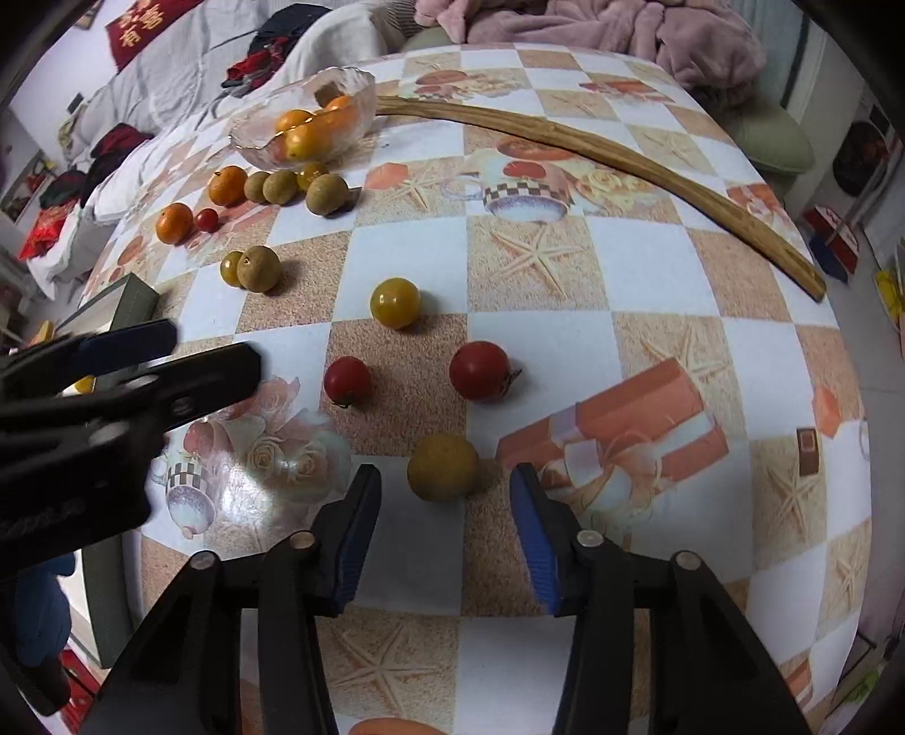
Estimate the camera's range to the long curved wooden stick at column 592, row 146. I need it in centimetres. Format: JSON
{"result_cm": 17.3}

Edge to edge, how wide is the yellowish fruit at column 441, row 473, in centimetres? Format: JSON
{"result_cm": 2.4}

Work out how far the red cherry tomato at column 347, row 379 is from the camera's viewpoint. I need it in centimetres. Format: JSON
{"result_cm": 13.6}

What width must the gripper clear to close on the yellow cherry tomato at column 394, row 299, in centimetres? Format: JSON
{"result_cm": 2.1}

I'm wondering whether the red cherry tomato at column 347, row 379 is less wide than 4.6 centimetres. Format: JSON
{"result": true}

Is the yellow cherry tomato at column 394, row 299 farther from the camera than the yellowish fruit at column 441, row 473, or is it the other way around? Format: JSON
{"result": "yellow cherry tomato"}

